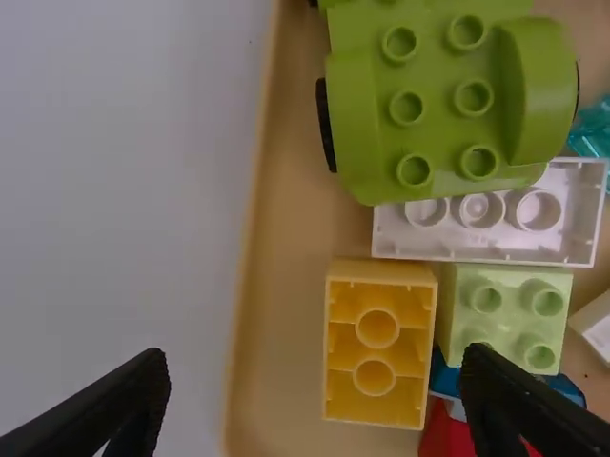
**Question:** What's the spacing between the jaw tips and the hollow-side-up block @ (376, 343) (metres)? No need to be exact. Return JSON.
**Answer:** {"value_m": 0.03}

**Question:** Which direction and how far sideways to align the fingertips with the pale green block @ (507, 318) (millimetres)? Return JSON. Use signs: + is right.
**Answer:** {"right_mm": 61}

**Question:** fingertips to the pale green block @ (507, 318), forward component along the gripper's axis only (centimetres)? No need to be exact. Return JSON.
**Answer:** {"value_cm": 2}

